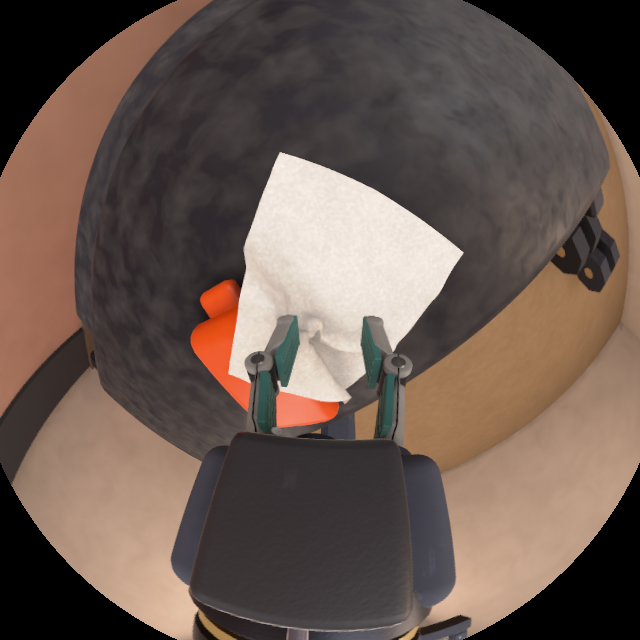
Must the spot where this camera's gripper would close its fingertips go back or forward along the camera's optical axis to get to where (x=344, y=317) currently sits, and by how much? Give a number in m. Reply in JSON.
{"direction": "forward", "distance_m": 0.087}

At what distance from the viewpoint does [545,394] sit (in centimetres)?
106.5

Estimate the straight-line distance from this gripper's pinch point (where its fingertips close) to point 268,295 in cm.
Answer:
6.8

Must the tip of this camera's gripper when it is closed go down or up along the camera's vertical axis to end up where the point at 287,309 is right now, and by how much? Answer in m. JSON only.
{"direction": "up", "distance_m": 0.024}

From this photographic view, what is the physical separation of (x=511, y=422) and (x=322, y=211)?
2.395 meters

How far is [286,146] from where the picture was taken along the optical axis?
0.139 m

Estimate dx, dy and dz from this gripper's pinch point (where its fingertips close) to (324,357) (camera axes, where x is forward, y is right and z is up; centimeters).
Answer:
(11.0, -0.1, -3.0)

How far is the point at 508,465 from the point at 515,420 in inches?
24.19

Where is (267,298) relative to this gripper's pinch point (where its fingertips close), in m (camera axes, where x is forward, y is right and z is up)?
(0.032, -0.049, 0.032)

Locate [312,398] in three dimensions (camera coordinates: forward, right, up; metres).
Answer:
(0.224, -0.008, -0.087)

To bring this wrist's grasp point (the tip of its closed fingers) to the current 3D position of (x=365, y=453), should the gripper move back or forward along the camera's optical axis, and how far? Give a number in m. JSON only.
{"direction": "back", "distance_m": 0.106}

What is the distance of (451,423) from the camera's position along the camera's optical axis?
3.897 ft

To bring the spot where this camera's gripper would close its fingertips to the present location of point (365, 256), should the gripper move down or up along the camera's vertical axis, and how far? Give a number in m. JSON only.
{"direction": "up", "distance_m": 0.073}

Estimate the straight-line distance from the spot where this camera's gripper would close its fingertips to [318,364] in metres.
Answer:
0.077

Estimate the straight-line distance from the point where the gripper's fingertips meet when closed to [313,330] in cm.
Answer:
6.8

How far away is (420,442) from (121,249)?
1.879 metres

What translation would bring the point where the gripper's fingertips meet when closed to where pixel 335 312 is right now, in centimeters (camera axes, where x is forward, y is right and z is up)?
(8.5, 1.0, 2.2)

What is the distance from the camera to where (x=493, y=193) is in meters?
0.136

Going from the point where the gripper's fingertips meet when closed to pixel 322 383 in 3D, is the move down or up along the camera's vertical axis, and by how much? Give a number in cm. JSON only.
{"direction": "down", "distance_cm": 5.2}

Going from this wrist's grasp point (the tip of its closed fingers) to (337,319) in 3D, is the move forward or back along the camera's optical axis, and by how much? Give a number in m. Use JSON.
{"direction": "forward", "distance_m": 0.089}
